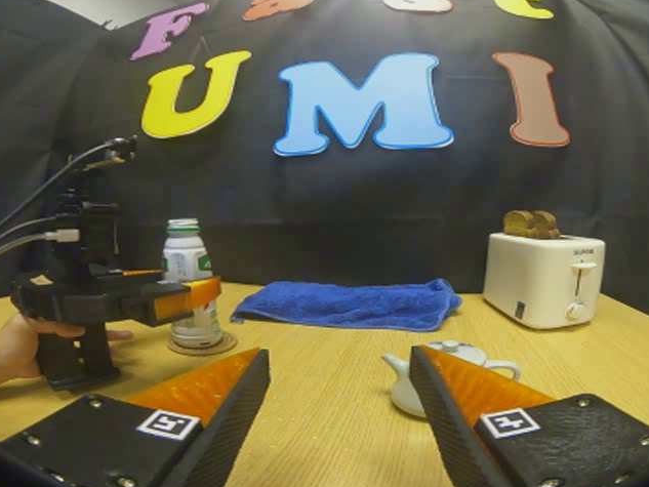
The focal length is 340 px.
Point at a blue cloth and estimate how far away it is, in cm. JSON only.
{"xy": [371, 307], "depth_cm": 49.4}
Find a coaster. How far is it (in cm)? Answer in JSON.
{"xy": [225, 346], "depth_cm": 39.9}
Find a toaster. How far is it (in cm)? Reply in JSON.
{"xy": [544, 271], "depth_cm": 36.4}
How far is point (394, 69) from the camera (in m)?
0.57
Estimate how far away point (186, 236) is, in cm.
36.6
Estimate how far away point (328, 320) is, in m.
0.49
